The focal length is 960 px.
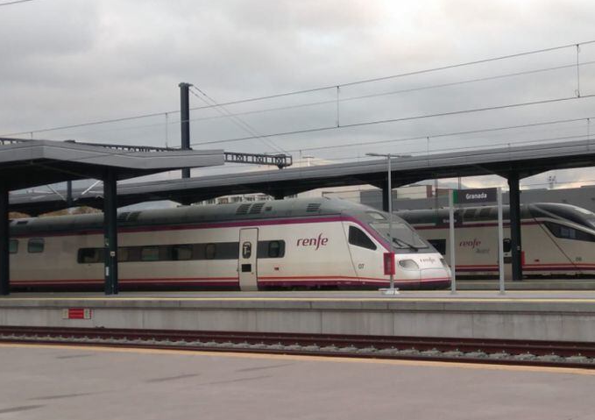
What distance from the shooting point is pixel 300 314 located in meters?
20.7

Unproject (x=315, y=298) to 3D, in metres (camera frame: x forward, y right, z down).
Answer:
(22.61, 0.44, 2.07)

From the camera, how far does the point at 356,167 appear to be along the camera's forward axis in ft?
102

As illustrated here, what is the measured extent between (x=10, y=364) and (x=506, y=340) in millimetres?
8223

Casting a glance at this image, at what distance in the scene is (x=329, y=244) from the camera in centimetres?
2616

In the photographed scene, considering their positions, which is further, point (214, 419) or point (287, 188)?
point (287, 188)

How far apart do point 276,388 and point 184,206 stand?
2112cm

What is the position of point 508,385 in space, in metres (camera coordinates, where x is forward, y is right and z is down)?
(10.63, 2.35, 1.95)

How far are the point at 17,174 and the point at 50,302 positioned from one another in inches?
237

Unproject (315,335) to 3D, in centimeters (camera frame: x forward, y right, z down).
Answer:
(1900, 35, 246)

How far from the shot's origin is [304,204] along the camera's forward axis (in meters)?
27.0

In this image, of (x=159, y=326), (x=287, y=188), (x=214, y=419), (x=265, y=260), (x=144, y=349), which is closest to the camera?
(x=214, y=419)

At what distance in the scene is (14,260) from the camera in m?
36.4

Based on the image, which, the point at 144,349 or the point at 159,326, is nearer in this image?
the point at 144,349

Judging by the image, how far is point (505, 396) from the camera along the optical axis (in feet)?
32.1

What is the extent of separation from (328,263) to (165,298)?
4.47 metres

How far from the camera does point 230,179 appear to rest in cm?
3307

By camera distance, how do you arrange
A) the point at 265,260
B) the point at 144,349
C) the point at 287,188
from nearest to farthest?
1. the point at 144,349
2. the point at 265,260
3. the point at 287,188

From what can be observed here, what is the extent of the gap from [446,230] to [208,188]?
8.64 metres

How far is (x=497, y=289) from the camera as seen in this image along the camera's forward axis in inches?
1140

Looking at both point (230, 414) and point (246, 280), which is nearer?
point (230, 414)

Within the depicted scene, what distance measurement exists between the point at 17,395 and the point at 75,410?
1.68m

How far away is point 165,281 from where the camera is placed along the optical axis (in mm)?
31126
